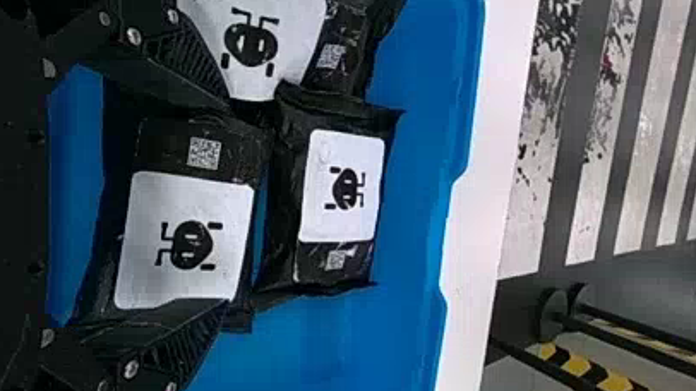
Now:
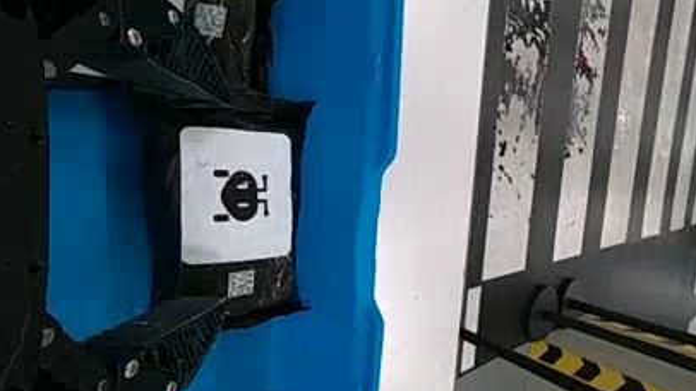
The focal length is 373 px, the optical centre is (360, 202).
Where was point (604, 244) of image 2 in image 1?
[618, 250]
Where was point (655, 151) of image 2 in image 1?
[676, 160]
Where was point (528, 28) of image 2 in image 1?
[554, 32]
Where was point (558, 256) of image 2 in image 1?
[570, 260]
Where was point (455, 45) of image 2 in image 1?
[504, 65]
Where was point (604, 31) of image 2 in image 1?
[630, 37]
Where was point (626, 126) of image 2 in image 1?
[647, 132]
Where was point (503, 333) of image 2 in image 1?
[513, 333]
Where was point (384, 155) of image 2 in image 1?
[456, 168]
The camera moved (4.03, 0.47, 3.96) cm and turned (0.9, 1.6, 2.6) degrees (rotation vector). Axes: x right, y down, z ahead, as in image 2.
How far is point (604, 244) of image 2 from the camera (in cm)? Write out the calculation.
Match in image 1: (618, 250)
Lens distortion: small
Without the rotation = (618, 250) rotated by (-0.9, -1.6, -2.6) degrees = (605, 244)
Disparity in x = 605 - 604 = 1 px, too small to triangulate
Estimated depth ≈ 268.5 cm
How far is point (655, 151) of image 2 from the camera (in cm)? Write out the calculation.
Match in image 1: (676, 160)
Lens distortion: small
Without the rotation = (676, 160) rotated by (-0.9, -1.6, -2.6) degrees = (656, 153)
Disparity in y = 153 - 151 = 2 px, too small to triangulate
Estimated depth ≈ 319.3 cm
